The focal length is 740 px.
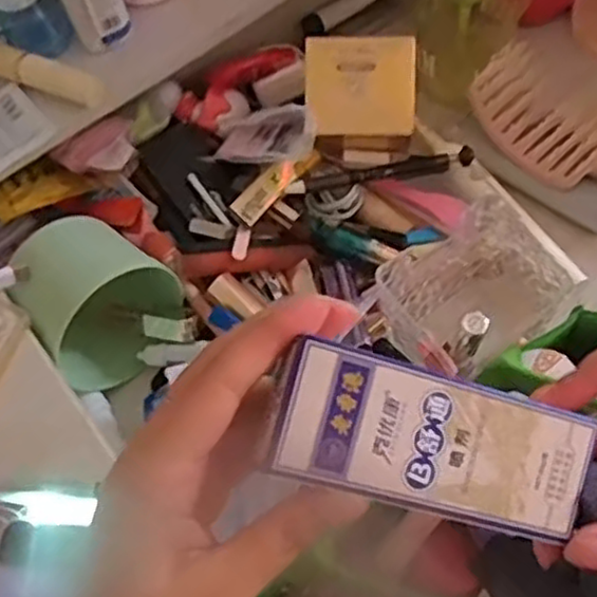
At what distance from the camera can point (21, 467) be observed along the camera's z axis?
44.6 centimetres

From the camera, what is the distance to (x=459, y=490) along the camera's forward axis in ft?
0.80

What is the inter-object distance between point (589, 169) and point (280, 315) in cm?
41.2

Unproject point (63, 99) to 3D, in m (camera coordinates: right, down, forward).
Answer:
(-0.171, -0.144, 0.563)

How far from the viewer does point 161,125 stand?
1.983 ft

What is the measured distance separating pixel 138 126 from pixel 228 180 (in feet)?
0.27

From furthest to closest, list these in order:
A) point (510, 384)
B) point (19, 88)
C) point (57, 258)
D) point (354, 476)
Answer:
point (19, 88) → point (57, 258) → point (510, 384) → point (354, 476)

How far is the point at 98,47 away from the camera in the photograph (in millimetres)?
582

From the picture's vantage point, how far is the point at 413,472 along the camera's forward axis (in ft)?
0.78

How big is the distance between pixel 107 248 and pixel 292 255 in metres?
0.13

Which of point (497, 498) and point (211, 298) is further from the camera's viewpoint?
point (211, 298)

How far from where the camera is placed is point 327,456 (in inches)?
9.14

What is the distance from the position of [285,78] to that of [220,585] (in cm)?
48.5

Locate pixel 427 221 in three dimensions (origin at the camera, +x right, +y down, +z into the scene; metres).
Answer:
(0.098, -0.058, 0.566)

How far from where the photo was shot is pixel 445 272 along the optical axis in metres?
0.52

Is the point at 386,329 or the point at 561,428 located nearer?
the point at 561,428

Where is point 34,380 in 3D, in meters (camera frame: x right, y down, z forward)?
(-0.165, 0.052, 0.468)

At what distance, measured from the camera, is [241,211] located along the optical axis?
0.56 m

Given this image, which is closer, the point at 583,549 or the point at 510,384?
the point at 583,549

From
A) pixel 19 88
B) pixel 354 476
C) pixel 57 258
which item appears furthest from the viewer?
pixel 19 88

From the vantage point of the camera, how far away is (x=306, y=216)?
570 mm

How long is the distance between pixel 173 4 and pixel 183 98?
71 millimetres

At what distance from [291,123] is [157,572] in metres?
0.41
